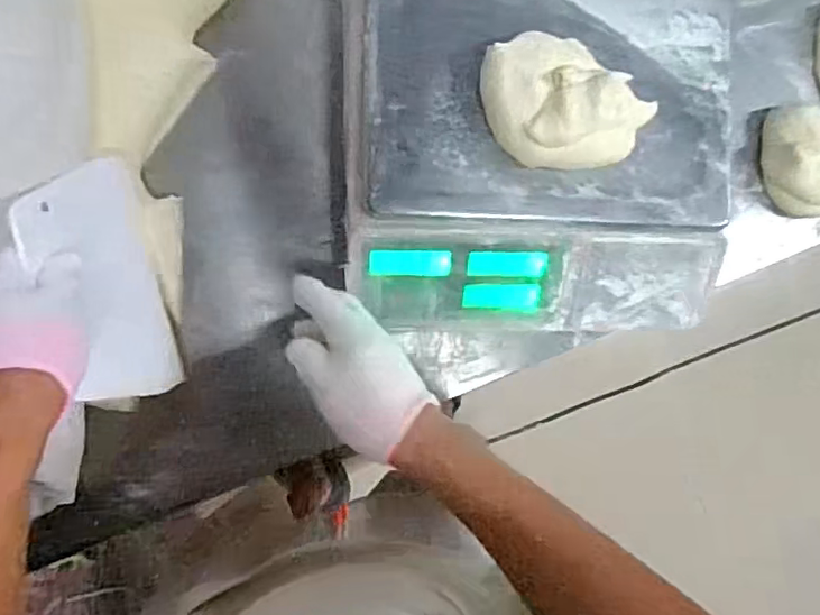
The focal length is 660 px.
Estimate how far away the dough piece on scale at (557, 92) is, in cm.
50.7
